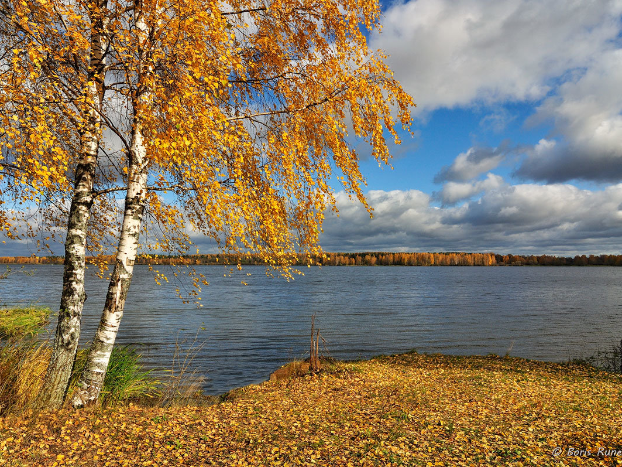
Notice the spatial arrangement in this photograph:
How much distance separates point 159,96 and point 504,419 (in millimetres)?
8646

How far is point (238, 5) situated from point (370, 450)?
897cm

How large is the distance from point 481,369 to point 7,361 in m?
13.4

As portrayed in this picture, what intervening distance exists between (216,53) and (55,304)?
35.7m

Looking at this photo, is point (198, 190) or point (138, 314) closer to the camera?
point (198, 190)

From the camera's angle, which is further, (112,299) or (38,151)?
(112,299)

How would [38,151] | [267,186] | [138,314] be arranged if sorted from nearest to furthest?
[38,151] < [267,186] < [138,314]

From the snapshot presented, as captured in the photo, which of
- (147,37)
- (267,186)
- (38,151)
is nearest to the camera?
(38,151)

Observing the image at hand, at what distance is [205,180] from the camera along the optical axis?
6.55m

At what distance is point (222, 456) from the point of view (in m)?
6.07

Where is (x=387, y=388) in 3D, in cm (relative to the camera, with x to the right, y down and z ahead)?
(200, 409, 1057)

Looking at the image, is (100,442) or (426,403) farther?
(426,403)

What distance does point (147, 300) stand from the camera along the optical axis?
41.9 metres

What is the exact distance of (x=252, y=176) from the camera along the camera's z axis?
8.22 m

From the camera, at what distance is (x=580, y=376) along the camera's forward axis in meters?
13.1

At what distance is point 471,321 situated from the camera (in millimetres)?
30648

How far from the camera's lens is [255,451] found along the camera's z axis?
622 centimetres

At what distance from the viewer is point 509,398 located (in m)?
9.59

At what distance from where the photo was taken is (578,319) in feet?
107

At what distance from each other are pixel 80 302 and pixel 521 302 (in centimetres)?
4870

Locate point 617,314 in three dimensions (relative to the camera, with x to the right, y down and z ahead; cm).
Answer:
(2742, 722, 3600)

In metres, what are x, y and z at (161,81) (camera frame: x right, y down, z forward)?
(-2.46, -2.48, 6.54)

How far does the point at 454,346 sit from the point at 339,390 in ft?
43.6
